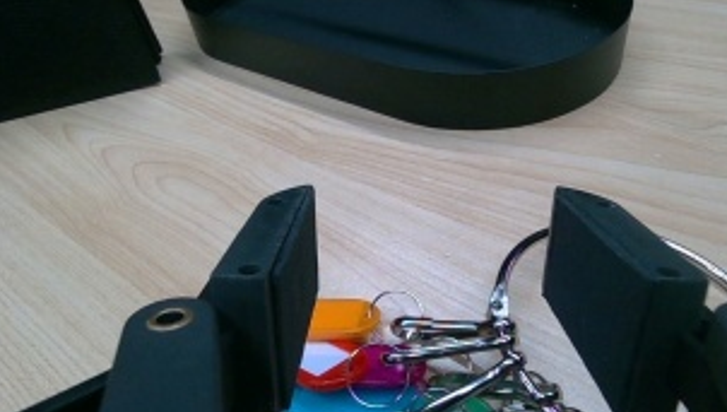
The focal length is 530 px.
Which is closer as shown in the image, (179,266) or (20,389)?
(20,389)

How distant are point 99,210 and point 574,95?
8.75 inches

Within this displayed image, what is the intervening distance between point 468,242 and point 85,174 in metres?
0.19

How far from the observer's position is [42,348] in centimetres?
18.7

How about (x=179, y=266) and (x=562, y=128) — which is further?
(x=562, y=128)

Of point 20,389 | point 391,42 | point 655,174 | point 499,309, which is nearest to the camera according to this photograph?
point 499,309

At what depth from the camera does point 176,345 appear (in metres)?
0.06

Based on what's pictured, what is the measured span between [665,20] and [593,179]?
0.508 feet

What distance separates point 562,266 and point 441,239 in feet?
0.33

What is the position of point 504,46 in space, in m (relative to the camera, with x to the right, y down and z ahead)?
(0.080, -0.090, 0.294)

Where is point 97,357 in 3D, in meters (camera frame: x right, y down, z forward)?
(-0.090, 0.051, 0.181)

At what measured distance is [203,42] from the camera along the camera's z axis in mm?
340

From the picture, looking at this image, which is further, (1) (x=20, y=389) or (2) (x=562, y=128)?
(2) (x=562, y=128)

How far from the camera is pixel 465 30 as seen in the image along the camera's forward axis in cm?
31.6

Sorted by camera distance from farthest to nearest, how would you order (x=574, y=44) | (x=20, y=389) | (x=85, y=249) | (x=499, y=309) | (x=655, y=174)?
1. (x=574, y=44)
2. (x=85, y=249)
3. (x=655, y=174)
4. (x=20, y=389)
5. (x=499, y=309)

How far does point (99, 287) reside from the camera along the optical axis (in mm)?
205

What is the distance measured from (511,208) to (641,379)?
0.433 feet

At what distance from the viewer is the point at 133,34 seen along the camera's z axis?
1.023 ft

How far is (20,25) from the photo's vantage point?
0.973ft

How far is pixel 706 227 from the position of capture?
17.9 cm

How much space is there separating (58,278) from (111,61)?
0.16m

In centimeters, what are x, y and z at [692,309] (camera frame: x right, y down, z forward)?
(4.5, 1.4, 6.9)

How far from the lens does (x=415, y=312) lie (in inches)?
6.81
